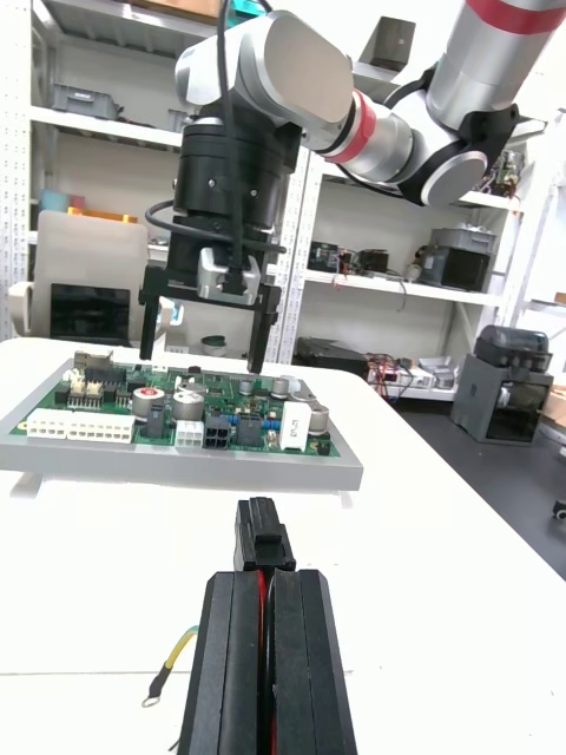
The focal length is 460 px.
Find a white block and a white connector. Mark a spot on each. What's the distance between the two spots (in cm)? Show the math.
White block: pixel (295, 420), depth ≈ 24.5 cm
White connector: pixel (188, 433), depth ≈ 24.4 cm
Gap across the image ≈ 5.7 cm
Depth gap = 24.5 − 24.4 = 0.1 cm
Straight-line distance = √(gap across the image² + depth gap²) = √(5.7² + 0.1²) = 5.7 cm
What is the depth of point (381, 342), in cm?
303.8
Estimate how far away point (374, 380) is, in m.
2.769
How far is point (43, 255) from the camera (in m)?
1.720
